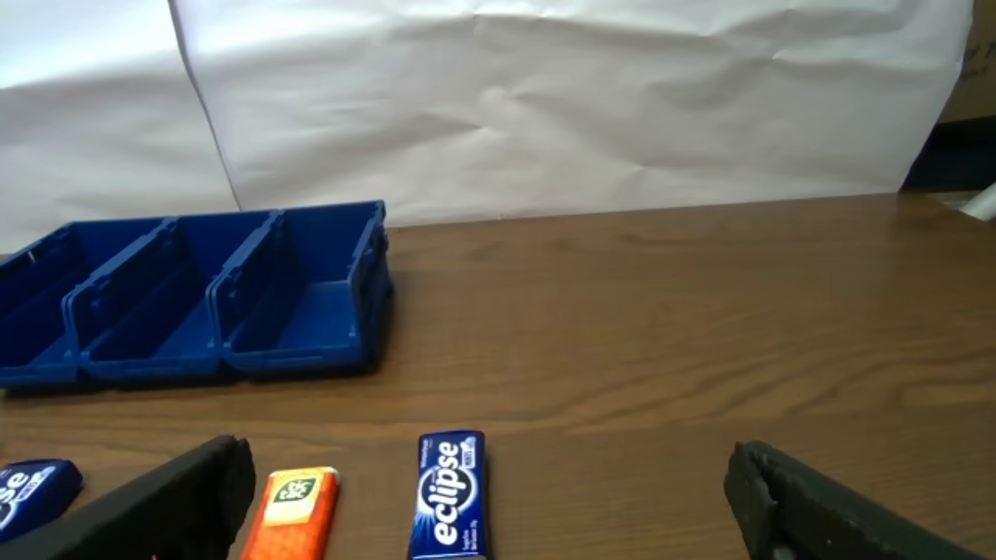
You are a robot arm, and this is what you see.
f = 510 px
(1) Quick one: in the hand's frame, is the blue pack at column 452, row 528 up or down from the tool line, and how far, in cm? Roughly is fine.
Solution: In the end effector's frame, the vertical correction needed to align with the blue pack at column 452, row 528 is 15 centimetres down.
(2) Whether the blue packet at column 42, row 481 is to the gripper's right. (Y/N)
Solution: N
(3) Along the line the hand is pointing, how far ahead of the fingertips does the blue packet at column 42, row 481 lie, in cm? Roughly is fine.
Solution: 12 centimetres.
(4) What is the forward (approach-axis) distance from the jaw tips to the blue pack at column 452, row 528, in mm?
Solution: Looks like 87 millimetres.
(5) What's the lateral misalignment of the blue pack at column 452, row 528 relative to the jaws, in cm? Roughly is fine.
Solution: For the blue pack at column 452, row 528: 2 centimetres to the left.
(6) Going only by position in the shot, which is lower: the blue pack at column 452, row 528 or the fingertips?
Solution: The blue pack at column 452, row 528 is lower in the shot.
